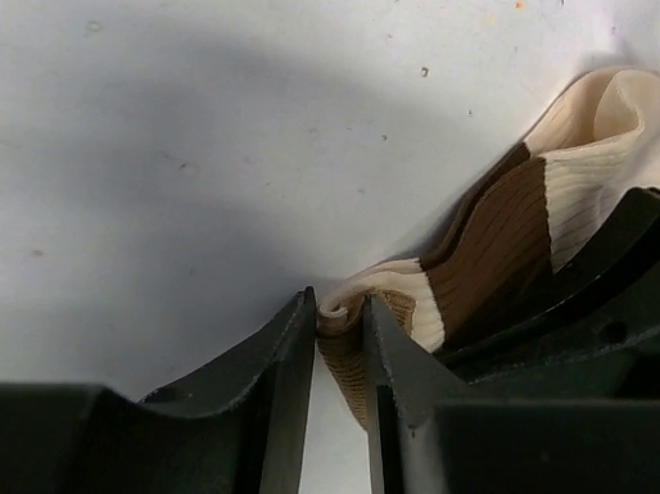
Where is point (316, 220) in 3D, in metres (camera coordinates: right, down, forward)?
(-0.004, -0.008, 0.146)

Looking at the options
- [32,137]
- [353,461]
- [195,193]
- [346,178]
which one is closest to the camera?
[32,137]

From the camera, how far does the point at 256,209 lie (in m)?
0.134

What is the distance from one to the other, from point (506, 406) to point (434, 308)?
135 millimetres

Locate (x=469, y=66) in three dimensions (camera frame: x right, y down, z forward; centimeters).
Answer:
(4.4, -5.7, 15.5)

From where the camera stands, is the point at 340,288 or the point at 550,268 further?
the point at 550,268

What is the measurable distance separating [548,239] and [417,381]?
4.88 inches

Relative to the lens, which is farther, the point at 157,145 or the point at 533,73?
the point at 533,73

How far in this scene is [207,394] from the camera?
2.96 inches

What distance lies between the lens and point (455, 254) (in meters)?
0.168

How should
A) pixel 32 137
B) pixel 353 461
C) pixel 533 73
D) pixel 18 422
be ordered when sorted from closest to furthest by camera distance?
1. pixel 18 422
2. pixel 32 137
3. pixel 533 73
4. pixel 353 461

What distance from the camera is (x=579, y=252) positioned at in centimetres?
17.8

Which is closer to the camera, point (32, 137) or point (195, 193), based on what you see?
point (32, 137)

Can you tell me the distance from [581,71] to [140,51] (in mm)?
159

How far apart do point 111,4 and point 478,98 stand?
0.111 m

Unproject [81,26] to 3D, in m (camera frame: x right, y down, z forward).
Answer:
(-0.049, -0.043, 0.100)

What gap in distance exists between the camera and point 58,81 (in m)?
0.101

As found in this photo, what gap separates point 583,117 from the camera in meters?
0.186

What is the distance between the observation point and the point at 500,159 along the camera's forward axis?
0.178m

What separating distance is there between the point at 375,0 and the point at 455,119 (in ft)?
0.155

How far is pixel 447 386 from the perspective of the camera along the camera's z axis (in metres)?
0.081

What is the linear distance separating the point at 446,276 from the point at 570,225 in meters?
0.058

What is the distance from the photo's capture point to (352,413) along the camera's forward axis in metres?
0.180
